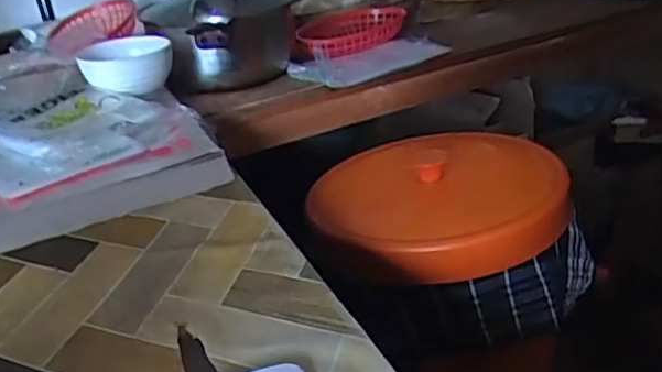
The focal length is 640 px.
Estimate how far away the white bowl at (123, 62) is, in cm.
89.4
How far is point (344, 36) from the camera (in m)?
1.06
